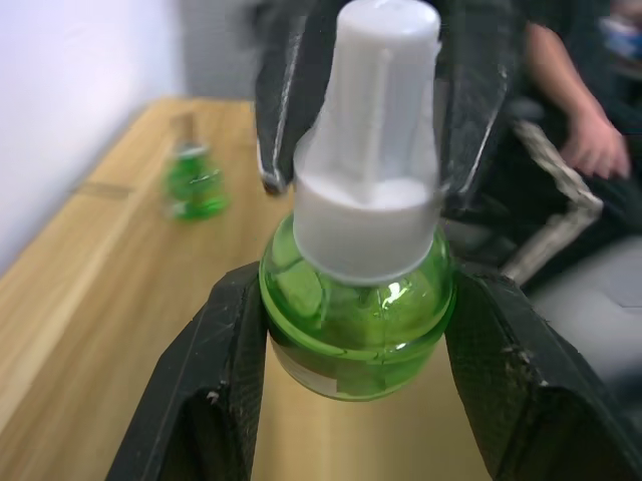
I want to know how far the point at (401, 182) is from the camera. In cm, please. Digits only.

6.0

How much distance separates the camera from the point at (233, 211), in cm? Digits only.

31.4

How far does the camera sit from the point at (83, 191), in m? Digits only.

0.325

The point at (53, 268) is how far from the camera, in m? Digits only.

0.254

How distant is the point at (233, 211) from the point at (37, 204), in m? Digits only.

0.144

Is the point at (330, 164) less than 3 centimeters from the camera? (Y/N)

N

